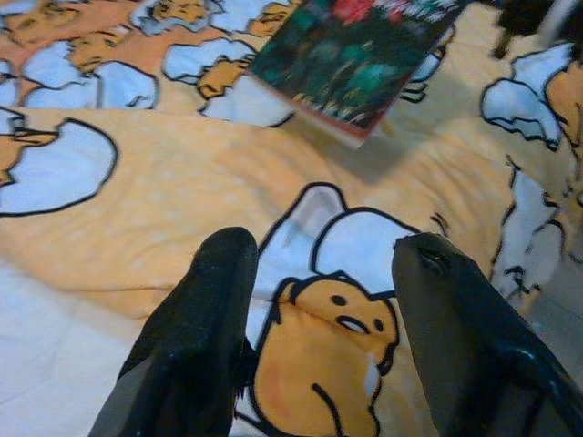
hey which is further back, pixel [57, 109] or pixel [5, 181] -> pixel [57, 109]
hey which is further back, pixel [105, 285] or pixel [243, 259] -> pixel [105, 285]
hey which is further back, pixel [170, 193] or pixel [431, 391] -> pixel [170, 193]
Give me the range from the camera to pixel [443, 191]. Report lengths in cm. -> around 35.3 cm
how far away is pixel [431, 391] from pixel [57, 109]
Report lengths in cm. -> around 48.6 cm
